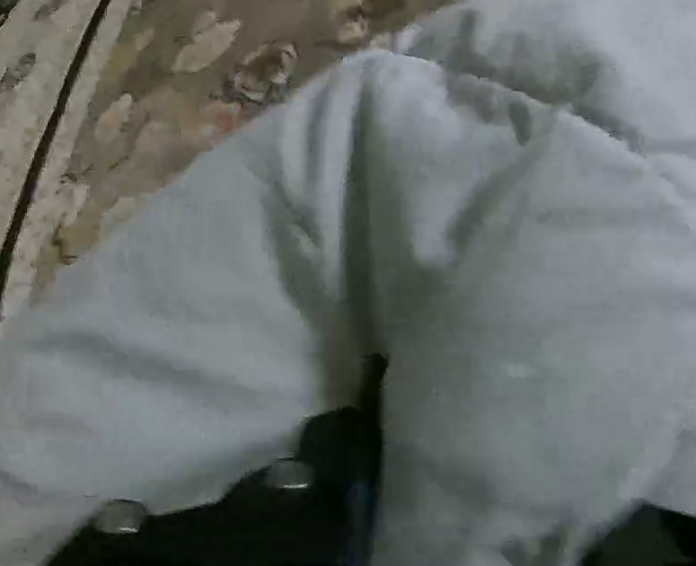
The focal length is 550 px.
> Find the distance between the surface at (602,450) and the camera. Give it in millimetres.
85 mm
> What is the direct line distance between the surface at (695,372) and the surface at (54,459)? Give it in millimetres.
151 mm
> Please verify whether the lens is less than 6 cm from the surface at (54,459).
no
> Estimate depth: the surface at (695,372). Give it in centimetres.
8.6 cm
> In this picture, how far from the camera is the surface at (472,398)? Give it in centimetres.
9.6 cm
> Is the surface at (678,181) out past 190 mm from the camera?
no
